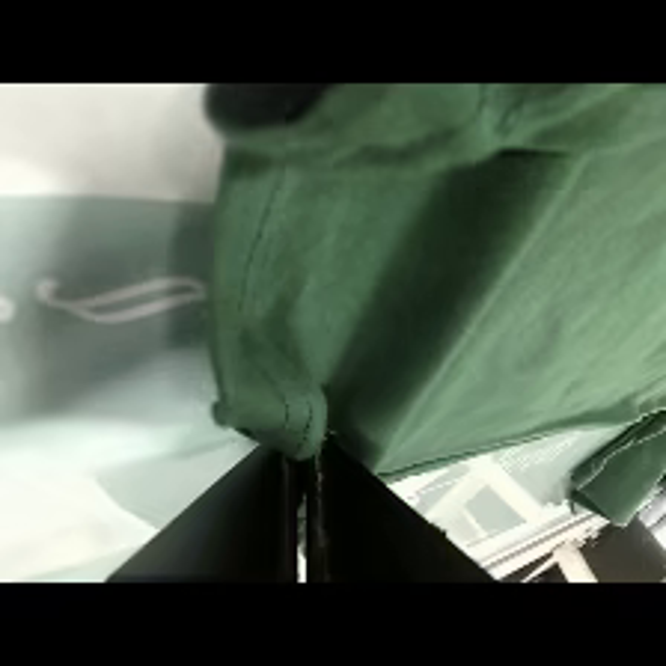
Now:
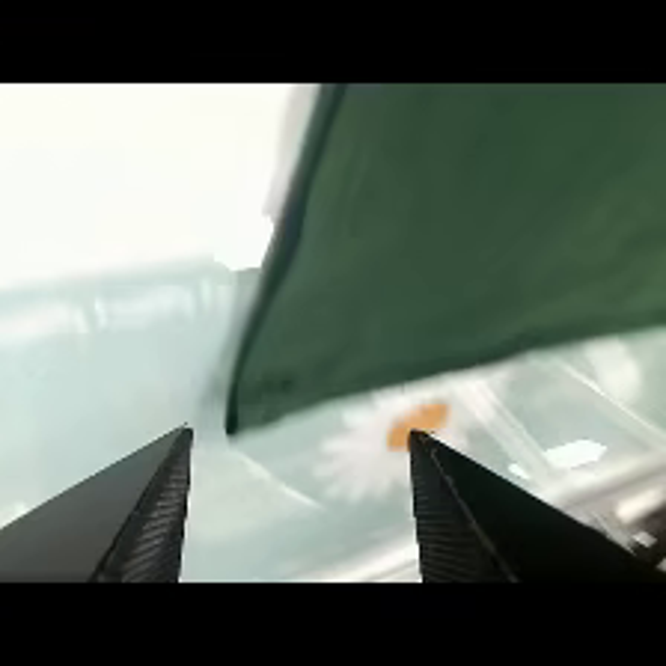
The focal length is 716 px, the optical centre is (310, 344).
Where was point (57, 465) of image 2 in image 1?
out of view
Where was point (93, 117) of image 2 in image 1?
out of view
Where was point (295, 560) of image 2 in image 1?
out of view
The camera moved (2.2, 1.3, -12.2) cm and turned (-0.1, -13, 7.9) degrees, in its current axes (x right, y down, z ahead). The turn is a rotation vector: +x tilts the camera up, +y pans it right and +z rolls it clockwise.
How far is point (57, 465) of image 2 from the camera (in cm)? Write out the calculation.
Match in image 1: out of view, so can't triangulate
Depth by eye ≈ 26.1 cm
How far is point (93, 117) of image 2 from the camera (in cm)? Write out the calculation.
Match in image 1: out of view, so can't triangulate
Depth by eye ≈ 18.0 cm
